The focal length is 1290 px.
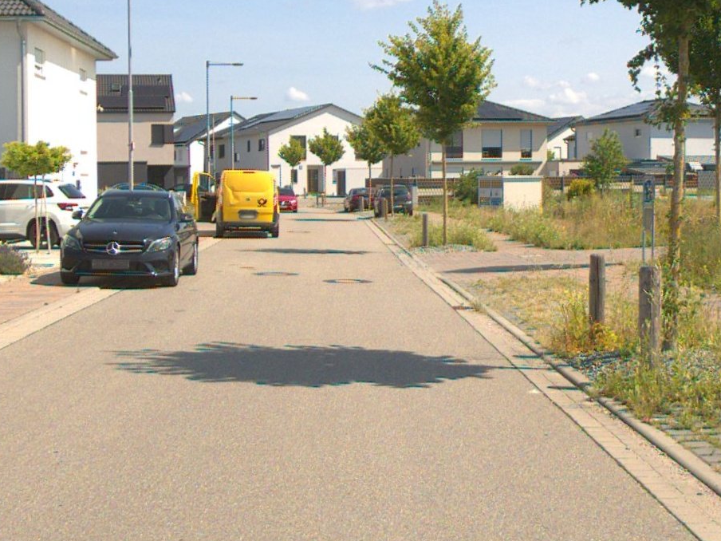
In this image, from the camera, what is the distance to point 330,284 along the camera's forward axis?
827 inches

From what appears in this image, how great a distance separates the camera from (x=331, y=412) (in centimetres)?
892

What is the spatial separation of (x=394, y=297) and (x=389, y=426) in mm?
10107

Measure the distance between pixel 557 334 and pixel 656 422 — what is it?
12.4 ft

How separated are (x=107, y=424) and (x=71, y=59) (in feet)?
114

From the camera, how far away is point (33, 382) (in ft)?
33.7

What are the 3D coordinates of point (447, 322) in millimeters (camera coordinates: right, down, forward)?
(1019, 578, 15121)

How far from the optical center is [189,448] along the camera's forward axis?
7.73 metres

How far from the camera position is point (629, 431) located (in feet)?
27.4

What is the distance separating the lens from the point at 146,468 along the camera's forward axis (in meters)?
7.14

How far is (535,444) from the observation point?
789cm

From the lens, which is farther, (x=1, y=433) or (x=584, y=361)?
(x=584, y=361)

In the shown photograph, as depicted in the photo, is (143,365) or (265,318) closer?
(143,365)

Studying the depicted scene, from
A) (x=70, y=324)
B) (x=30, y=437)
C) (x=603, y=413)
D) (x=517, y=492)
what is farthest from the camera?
(x=70, y=324)

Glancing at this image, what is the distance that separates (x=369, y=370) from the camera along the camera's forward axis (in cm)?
1107

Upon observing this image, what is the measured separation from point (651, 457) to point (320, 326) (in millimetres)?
7242

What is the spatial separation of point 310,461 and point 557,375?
4.08m

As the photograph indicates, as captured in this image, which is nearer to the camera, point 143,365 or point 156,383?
point 156,383

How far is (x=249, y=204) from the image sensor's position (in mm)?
39412

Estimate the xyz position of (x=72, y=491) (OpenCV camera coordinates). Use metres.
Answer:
(-1.46, 1.07, 6.64)

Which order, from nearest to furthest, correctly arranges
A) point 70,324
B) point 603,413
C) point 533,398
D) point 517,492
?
point 517,492 → point 603,413 → point 533,398 → point 70,324

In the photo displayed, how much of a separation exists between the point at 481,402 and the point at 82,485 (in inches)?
141

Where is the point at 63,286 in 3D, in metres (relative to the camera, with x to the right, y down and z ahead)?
(-4.51, 0.23, 19.66)
